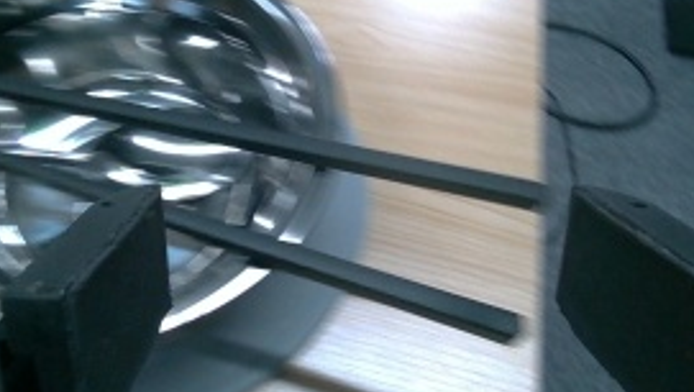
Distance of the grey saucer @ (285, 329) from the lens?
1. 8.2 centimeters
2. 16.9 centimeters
2
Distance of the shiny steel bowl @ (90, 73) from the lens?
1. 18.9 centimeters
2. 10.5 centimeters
1
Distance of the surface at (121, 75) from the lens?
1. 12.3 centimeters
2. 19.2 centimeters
2
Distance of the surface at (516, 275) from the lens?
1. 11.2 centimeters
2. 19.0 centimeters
2
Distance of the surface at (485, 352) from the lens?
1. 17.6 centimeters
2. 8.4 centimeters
1
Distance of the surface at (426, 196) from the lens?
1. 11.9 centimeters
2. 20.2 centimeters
2
